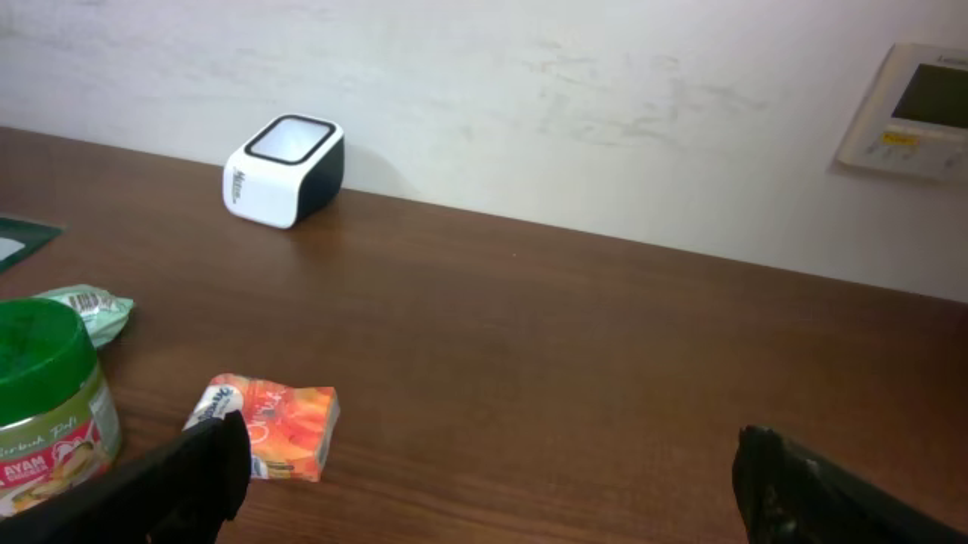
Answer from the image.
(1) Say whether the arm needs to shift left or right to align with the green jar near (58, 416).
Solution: left
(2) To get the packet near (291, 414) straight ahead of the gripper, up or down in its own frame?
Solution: down
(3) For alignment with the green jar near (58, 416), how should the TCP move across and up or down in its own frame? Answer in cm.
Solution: left 18.7cm and down 7.7cm
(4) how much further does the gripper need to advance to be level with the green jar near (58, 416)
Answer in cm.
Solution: 9.6cm
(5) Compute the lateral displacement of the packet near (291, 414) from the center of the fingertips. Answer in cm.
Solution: left 10.7cm
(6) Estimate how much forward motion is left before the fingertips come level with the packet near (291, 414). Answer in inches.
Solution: 5.7in
